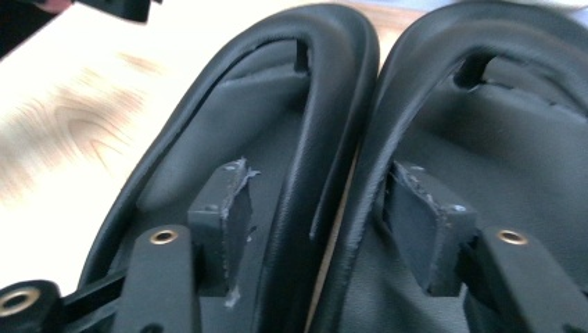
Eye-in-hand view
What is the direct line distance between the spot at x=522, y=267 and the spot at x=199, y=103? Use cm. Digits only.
17
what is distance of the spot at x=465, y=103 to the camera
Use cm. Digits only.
15
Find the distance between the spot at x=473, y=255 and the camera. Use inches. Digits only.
3
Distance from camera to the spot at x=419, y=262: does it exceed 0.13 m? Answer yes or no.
no
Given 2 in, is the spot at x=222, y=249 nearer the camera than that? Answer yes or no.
no
